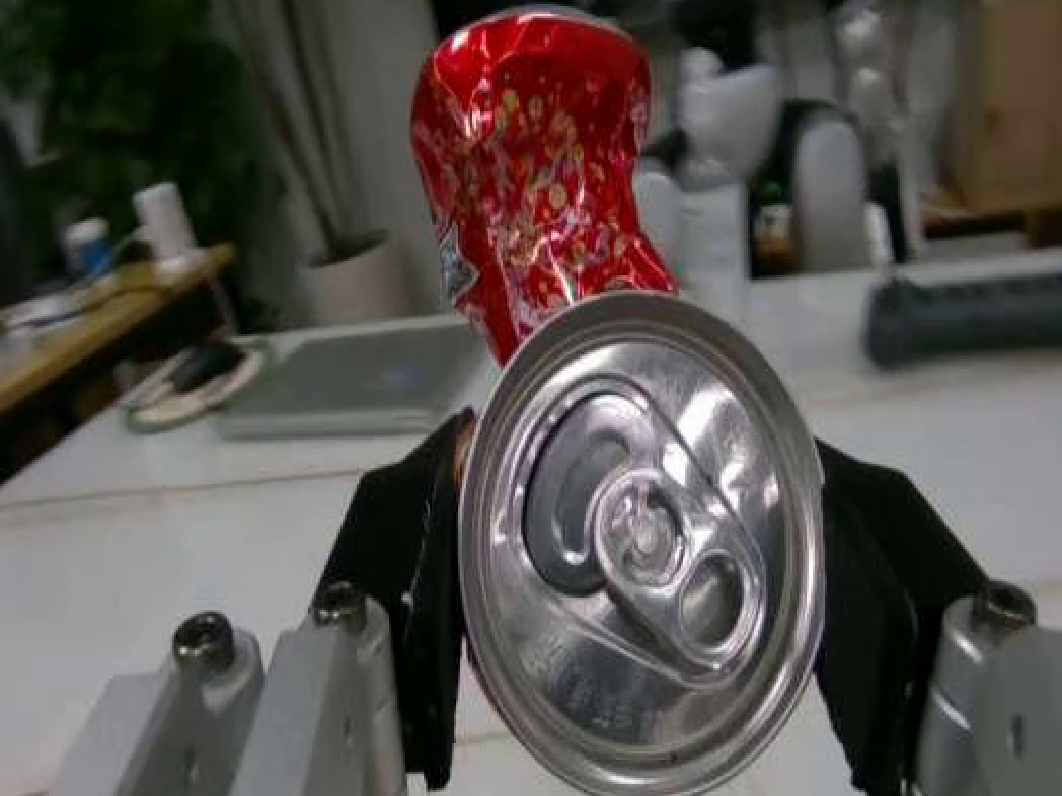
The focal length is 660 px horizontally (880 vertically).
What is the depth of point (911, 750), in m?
0.09
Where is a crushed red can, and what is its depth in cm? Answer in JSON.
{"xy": [536, 158], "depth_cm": 13.3}
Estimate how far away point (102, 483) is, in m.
0.62
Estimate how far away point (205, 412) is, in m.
0.68
